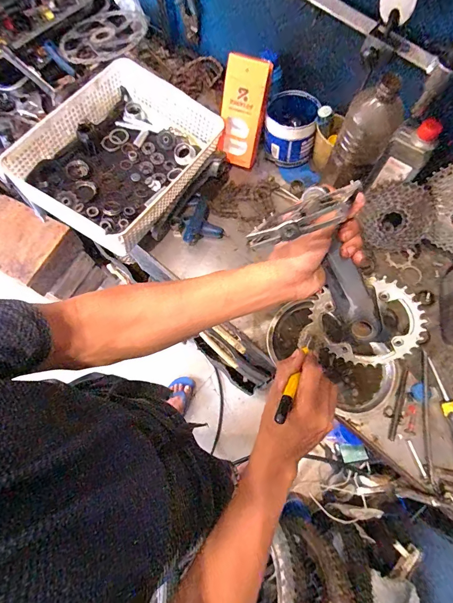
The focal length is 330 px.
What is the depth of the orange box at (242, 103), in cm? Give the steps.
Edge pixels: (250, 56), (232, 164)
Physical span: about 20.8 cm
Span in the image = sqrt((250 - 232)^2 + (164 - 56)^2) = 109 px
Distance from the camera = focal length * physical span / span in the image = 330 * 20.8 / 109 = 63.0 cm
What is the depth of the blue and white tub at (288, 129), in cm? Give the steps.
Edge pixels: (292, 90), (292, 167)
Physical span: about 15.1 cm
Span in the image = 167 - 90 = 77 px
Distance from the camera = focal length * physical span / span in the image = 330 * 15.1 / 77 = 64.7 cm
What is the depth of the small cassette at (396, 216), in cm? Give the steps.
Edge pixels: (358, 216), (434, 216)
Physical span: about 13.4 cm
Span in the image = 434 - 358 = 76 px
Distance from the camera = focal length * physical span / span in the image = 330 * 13.4 / 76 = 58.2 cm
